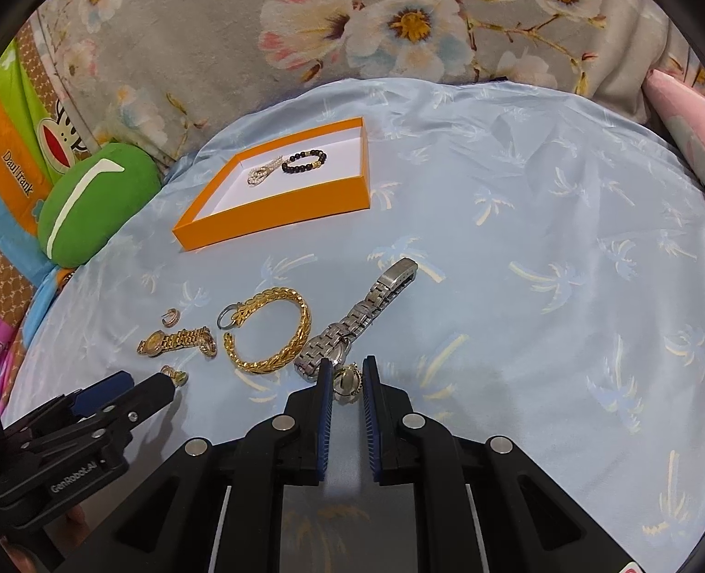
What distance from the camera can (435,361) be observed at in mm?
131

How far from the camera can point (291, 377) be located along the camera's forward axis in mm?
144

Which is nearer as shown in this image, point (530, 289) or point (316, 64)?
point (530, 289)

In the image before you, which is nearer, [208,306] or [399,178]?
[208,306]

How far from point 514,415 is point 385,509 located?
0.069 m

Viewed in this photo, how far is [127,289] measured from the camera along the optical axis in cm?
26.3

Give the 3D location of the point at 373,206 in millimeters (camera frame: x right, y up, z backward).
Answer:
(18, 68, -238)

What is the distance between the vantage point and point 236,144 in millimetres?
453

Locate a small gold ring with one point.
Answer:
[346, 379]

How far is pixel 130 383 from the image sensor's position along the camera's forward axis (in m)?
0.157

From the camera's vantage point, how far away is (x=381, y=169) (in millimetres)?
287

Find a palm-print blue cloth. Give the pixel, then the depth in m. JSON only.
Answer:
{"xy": [530, 265], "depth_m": 0.155}

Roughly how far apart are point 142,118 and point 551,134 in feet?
2.470

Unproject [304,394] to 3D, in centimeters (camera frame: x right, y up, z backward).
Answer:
(-1.7, -3.8, -9.5)

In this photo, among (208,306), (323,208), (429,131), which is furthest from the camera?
(429,131)

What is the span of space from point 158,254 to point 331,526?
1.124ft

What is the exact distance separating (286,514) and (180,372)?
0.116m

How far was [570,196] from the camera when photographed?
18.2cm

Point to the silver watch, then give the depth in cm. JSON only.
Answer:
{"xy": [346, 334], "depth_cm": 14.9}

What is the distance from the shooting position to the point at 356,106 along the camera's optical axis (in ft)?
1.224
